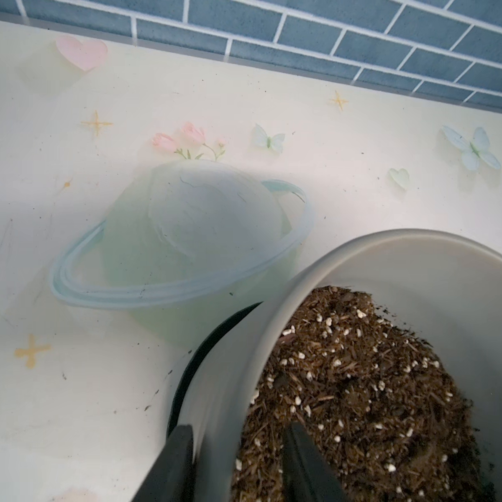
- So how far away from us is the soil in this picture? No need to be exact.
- ~6 inches
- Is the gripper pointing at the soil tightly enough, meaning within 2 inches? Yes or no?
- No
